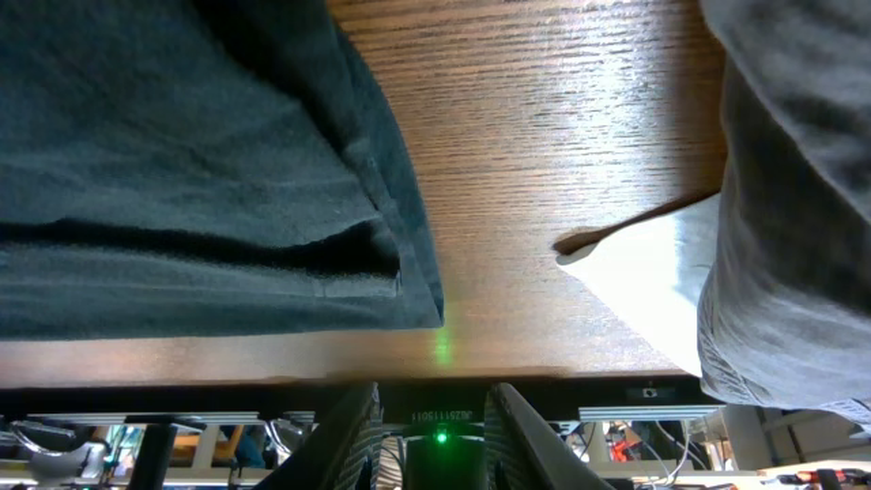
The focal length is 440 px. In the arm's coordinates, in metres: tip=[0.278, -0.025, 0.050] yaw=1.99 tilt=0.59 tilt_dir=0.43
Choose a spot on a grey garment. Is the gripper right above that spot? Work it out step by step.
Grey garment: pixel (784, 308)
Where the gripper would land: (430, 182)
Gap right in the image ≈ 0.066 m
Gap up in the image ≈ 0.023 m (measured parallel to the ground, though from here the point appears below the landing spot)
Image right, in the arm's axes = (cos(yaw), sin(yaw)) = (cos(1.99), sin(1.99)) = (-0.407, 0.913)
Image up, in the arm's axes = (-sin(yaw), cos(yaw)) = (-0.913, -0.407)
Move = gap right · image right + gap up · image up = 0.066 · (-0.407, 0.913) + 0.023 · (-0.913, -0.407) = (-0.048, 0.051) m
Target = tip + move = (0.278, -0.025) + (-0.048, 0.051) = (0.230, 0.026) m
Distance to move = √((-0.048)² + 0.051²) = 0.070 m
Lined up (within 0.02 m)? 0.070 ≥ 0.02, so no
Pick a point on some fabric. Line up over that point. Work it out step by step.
Fabric: pixel (212, 215)
Where the gripper would land: (430, 182)
Gap right in the image ≈ -0.061 m
Gap up in the image ≈ -0.002 m
Image right, in the arm's axes = (cos(yaw), sin(yaw)) = (cos(1.99), sin(1.99)) = (-0.407, 0.913)
Image up, in the arm's axes = (-sin(yaw), cos(yaw)) = (-0.913, -0.407)
Move = gap right · image right + gap up · image up = -0.061 · (-0.407, 0.913) + (-0.002) · (-0.913, -0.407) = (0.027, -0.055) m
Target = tip + move = (0.278, -0.025) + (0.027, -0.055) = (0.305, -0.080) m
Distance to move = √(0.027² + (-0.055)²) = 0.061 m
Lined up already (within 0.02 m)? 0.061 ≥ 0.02, so no
